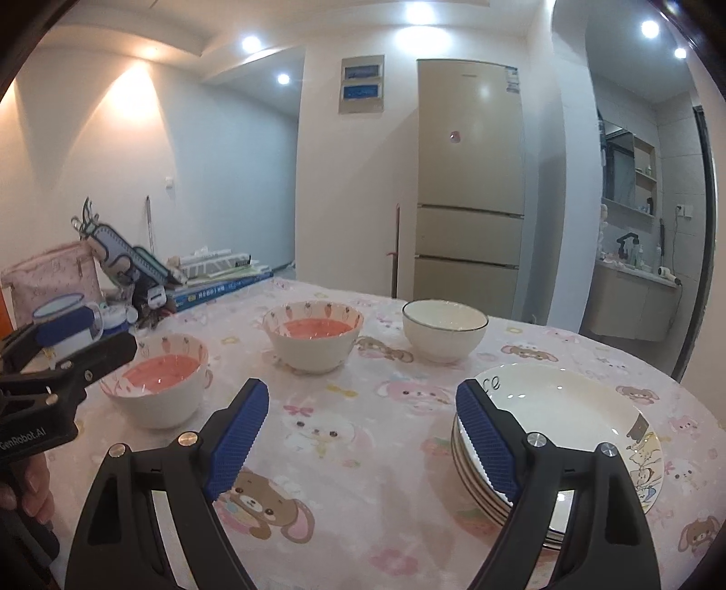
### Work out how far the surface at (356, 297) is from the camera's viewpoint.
About 61.0 cm.

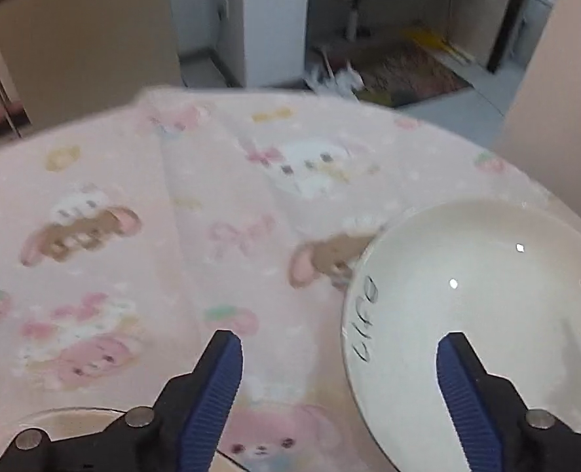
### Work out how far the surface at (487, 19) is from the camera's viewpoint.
About 158.8 cm.

